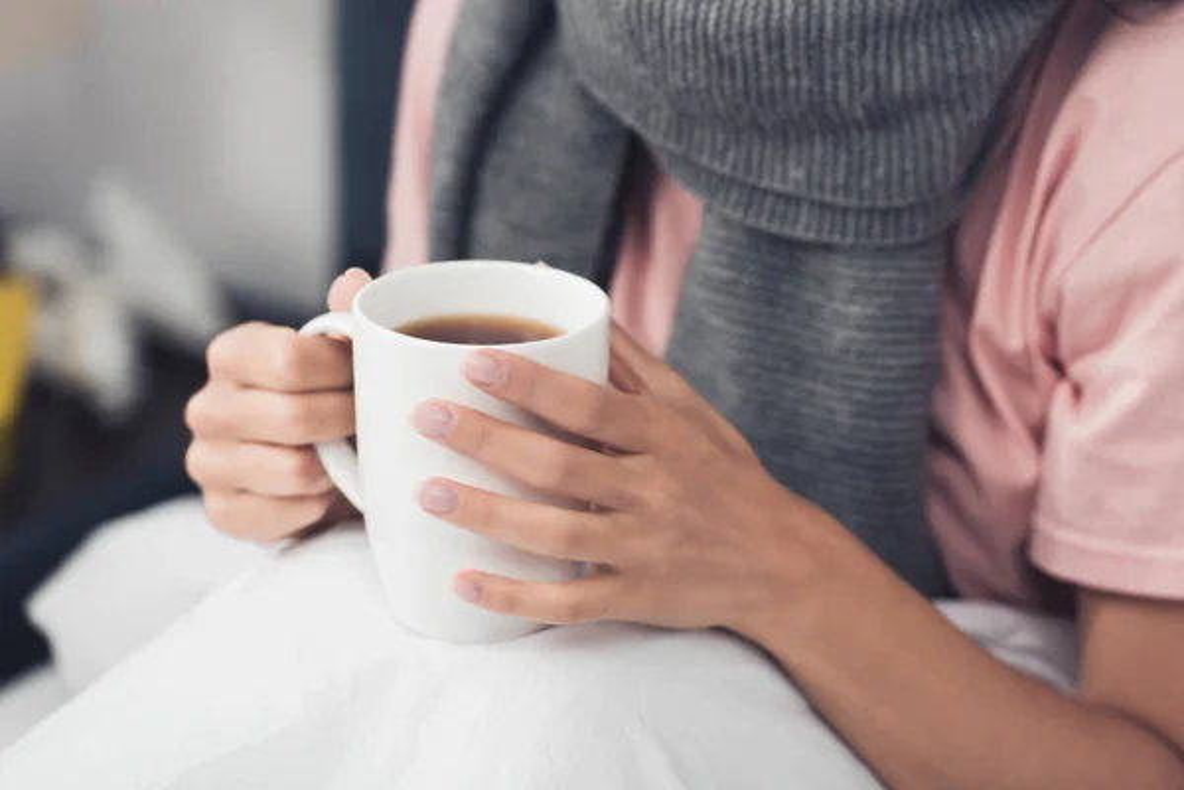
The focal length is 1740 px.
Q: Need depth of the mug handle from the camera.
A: 0.601m
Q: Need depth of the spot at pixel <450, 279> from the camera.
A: 0.572m
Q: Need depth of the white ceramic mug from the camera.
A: 0.531m
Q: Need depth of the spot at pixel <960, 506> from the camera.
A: 0.740m
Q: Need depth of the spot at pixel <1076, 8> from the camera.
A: 0.676m
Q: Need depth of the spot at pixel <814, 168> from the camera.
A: 0.683m
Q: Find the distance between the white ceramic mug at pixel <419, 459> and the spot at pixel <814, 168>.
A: 0.233m
